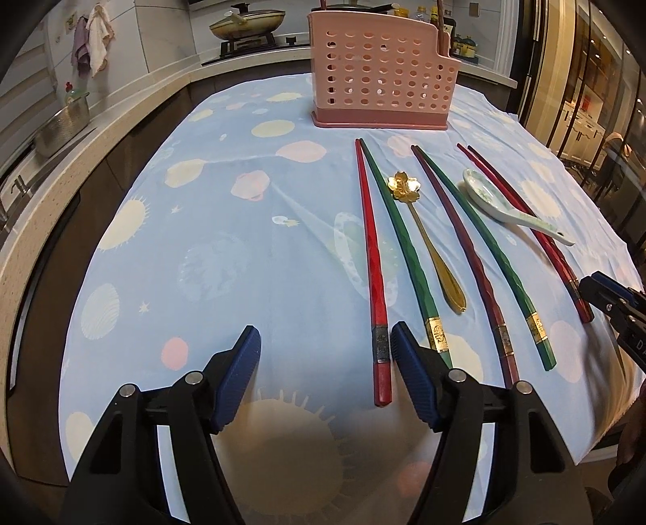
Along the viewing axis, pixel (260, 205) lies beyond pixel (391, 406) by 8 cm.
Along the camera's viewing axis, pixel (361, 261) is 15 cm out.
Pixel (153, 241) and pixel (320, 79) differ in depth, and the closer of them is pixel (153, 241).
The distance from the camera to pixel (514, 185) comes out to 20 cm.
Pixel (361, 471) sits 8 cm from the camera.
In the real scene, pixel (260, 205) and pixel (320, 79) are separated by 17 cm, point to point.
